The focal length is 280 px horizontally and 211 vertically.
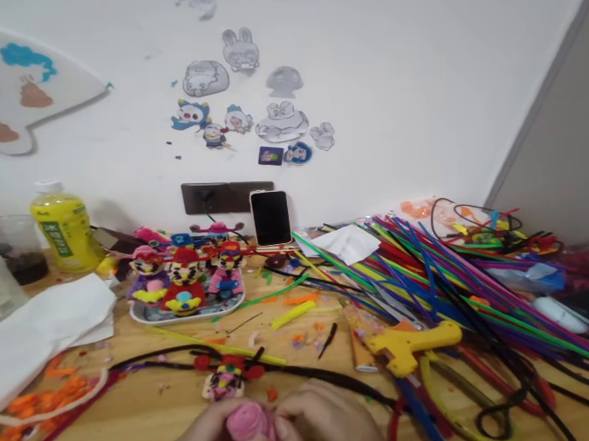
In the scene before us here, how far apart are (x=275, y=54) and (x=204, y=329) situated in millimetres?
531

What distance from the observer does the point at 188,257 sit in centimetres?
34.8

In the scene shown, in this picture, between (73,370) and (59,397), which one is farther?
(73,370)

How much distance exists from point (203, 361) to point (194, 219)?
1.044 ft

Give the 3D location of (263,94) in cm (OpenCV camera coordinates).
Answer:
(-5.1, -27.4, 42.2)

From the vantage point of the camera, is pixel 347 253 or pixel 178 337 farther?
pixel 347 253

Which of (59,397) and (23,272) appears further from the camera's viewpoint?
(23,272)

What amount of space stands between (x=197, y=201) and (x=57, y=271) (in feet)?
0.894

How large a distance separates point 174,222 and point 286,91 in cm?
38.2

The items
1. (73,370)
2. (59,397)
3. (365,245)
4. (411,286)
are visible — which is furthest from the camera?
(365,245)

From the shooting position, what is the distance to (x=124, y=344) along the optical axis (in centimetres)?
36.3

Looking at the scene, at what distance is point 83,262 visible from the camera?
47.4cm

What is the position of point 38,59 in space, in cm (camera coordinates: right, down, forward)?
(-34.4, -28.7, 33.4)

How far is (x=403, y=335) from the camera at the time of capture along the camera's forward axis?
34.6cm

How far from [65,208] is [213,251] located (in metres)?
0.250

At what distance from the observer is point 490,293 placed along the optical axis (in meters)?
0.422

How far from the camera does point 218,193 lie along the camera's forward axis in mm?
519

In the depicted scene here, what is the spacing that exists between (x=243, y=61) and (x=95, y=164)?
33.2cm

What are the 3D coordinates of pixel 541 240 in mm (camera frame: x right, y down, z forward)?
(445, 44, 519)

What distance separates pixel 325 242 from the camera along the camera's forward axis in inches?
20.92

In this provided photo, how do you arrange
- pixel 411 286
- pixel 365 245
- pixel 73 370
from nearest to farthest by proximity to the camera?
pixel 73 370 < pixel 411 286 < pixel 365 245

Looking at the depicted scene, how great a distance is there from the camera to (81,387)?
1.003 ft

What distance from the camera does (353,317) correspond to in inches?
14.68
